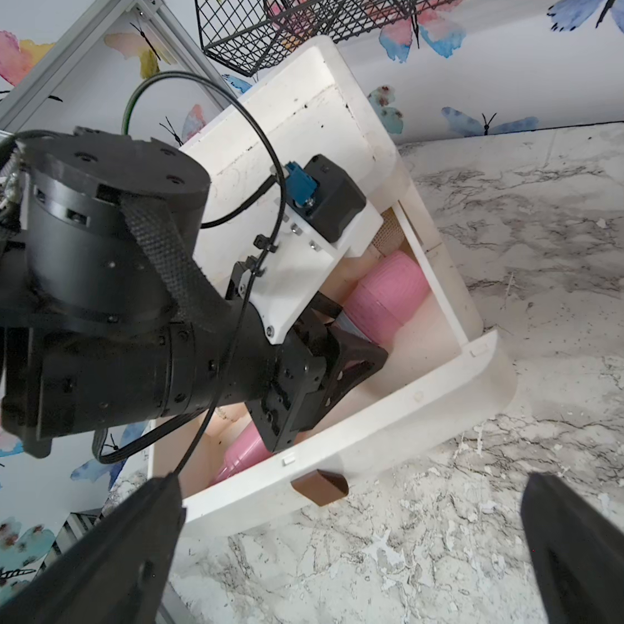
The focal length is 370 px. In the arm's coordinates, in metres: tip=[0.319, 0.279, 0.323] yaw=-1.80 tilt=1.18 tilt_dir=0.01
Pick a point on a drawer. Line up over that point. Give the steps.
Drawer: pixel (444, 384)
Where the gripper would land: (524, 566)
Error right in the picture ≈ 0.007 m, after correcting for the viewing angle (in raw pixels, the point is left of the landing spot)
Error up in the picture ≈ 0.068 m
Picture right, in the arm's axes = (cos(yaw), sin(yaw)) = (cos(-1.80), sin(-1.80)) = (-0.227, -0.974)
Picture up, in the arm's axes = (-sin(yaw), cos(yaw)) = (0.974, -0.227)
Move = error right × picture right + error up × picture up = 0.007 × (-0.227, -0.974) + 0.068 × (0.974, -0.227) = (0.065, -0.022) m
Target = tip + move = (0.319, 0.279) + (0.065, -0.022) = (0.384, 0.257) m
Distance to move = √(0.065² + (-0.022)²) = 0.069 m
Already lined up (within 0.02 m)? 0.069 ≥ 0.02, so no
